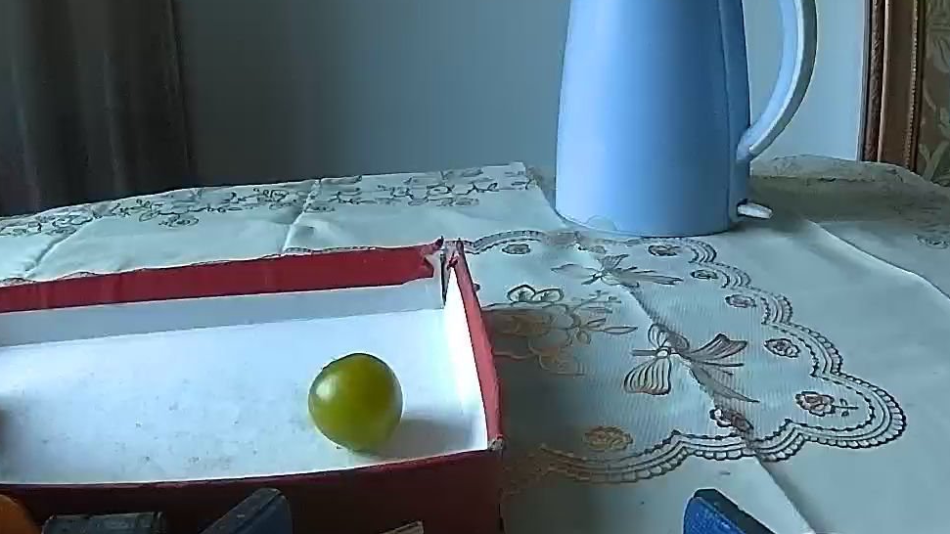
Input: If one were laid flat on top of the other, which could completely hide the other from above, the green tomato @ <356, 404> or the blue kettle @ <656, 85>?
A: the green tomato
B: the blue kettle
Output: B
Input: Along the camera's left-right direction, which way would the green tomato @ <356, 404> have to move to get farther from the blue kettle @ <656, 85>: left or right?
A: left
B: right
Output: A
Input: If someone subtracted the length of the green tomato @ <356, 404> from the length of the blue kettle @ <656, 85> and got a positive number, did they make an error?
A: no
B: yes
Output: A
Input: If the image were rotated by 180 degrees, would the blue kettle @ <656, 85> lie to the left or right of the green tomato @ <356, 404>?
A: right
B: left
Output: B
